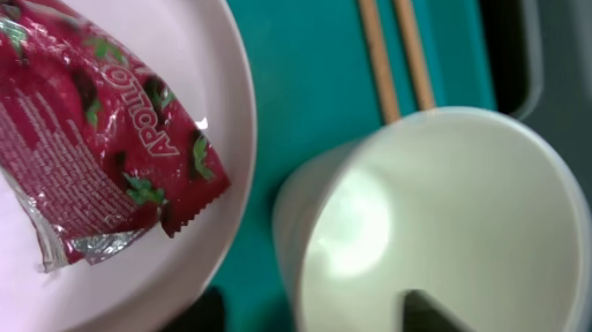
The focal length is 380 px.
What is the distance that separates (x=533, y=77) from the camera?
15.4 cm

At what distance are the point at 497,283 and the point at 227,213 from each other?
0.297 feet

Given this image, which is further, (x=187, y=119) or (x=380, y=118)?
(x=380, y=118)

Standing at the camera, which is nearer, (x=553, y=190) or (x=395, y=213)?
(x=553, y=190)

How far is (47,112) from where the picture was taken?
0.111m

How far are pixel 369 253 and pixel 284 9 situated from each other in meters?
0.108

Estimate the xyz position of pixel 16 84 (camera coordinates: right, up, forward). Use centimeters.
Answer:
(-7.8, 2.3, 10.8)

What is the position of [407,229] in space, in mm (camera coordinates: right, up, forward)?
(43, -25, 142)

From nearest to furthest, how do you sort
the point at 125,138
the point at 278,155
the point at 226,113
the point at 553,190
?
the point at 553,190, the point at 125,138, the point at 226,113, the point at 278,155

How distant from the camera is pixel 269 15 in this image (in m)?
0.158

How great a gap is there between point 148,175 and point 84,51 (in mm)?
40

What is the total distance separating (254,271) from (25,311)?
8.2 cm

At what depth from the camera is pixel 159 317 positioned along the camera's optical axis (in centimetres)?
13.3

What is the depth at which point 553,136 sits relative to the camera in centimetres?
15.3

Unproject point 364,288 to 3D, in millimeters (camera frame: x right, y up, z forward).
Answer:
(27, -49, 148)

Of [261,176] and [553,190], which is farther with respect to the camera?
[261,176]

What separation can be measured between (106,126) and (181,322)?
0.068m

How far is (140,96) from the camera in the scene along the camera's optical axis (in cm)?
11.9

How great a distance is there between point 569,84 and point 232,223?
14.0cm

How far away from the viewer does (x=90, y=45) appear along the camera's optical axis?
114mm

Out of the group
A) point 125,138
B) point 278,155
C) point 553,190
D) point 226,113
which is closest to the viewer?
point 553,190

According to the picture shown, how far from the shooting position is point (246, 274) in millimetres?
157

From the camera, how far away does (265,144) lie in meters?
0.158
